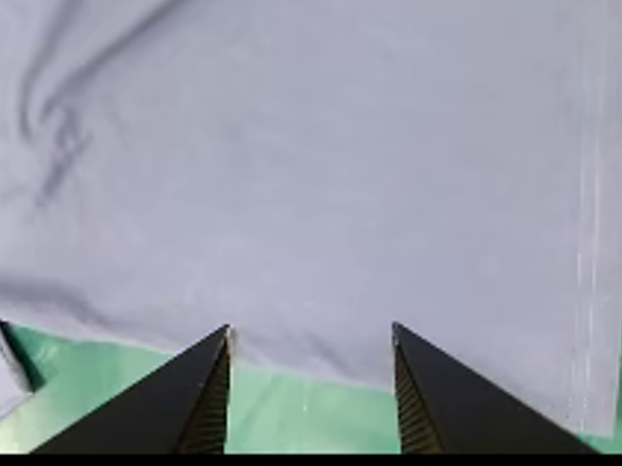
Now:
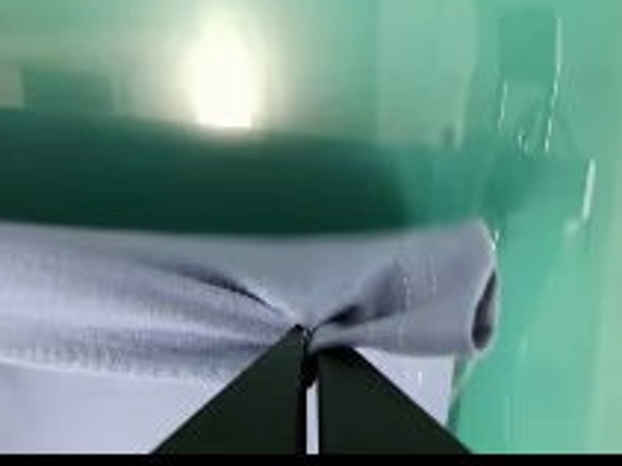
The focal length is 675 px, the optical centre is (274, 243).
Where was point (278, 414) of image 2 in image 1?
on the gripper
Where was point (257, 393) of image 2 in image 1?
on the gripper
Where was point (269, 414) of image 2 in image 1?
on the gripper
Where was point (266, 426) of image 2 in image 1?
on the gripper
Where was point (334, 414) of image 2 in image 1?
on the gripper
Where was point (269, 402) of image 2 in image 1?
on the gripper
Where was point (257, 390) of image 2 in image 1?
on the gripper
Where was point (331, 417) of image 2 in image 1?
on the gripper
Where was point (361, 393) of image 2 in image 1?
on the gripper
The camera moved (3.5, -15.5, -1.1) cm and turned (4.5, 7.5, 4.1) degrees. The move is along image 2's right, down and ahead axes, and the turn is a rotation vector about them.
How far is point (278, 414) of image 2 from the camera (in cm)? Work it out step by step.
Same point in image 1: it moves with the camera, so can't triangulate
Depth: about 11.7 cm
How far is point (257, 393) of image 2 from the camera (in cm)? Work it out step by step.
Same point in image 1: it moves with the camera, so can't triangulate
Depth: about 12.5 cm
